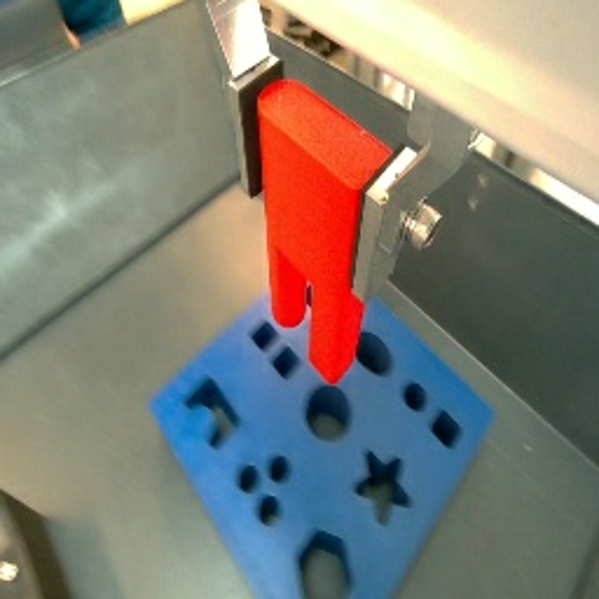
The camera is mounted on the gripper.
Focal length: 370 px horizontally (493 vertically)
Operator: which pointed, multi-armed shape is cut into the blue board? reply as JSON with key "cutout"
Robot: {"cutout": "star"}
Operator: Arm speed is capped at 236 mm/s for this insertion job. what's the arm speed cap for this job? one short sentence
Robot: The arm speed cap is 236 mm/s.
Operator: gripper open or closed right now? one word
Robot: Closed
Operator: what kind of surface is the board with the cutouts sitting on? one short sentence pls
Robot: It's sitting on a smooth grey surface with upright grey walls around it.
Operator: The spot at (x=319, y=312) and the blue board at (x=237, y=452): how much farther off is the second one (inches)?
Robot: 6.6
